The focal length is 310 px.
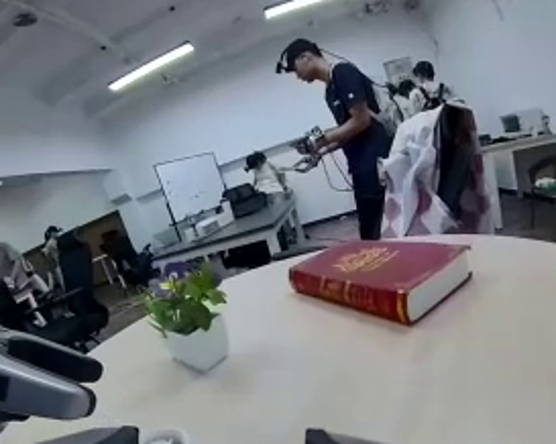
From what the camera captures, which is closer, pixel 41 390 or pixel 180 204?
pixel 41 390

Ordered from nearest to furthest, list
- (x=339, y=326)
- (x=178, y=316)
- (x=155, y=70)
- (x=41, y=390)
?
(x=41, y=390), (x=178, y=316), (x=339, y=326), (x=155, y=70)

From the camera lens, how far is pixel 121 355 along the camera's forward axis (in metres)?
0.519

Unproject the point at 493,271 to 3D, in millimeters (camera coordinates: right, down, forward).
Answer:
(349, 67, 453)

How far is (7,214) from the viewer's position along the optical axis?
14.400ft

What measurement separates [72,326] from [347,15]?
217.81 inches

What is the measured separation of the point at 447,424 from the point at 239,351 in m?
0.297

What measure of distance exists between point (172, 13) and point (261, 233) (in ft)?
11.768

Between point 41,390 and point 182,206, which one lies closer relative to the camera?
point 41,390

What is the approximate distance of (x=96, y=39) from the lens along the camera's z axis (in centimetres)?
327.9

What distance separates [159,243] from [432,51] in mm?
5529

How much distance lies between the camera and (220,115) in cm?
501.3

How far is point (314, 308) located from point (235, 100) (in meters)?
4.989

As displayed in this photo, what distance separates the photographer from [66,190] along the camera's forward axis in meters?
4.847

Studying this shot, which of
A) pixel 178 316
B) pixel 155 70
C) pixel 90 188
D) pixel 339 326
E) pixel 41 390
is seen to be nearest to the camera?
pixel 41 390

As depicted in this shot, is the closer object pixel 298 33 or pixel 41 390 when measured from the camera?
pixel 41 390

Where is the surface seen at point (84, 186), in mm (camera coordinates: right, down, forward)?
(-3478, -770, 4994)

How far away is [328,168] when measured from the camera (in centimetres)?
504.3

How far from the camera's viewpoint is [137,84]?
4.750 meters

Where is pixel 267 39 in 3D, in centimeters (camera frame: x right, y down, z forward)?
(-9.2, -292.3, 474.6)

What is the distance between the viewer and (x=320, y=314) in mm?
475

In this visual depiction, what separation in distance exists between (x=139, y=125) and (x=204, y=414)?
570.9cm

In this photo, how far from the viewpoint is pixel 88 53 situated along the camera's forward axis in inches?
142.26
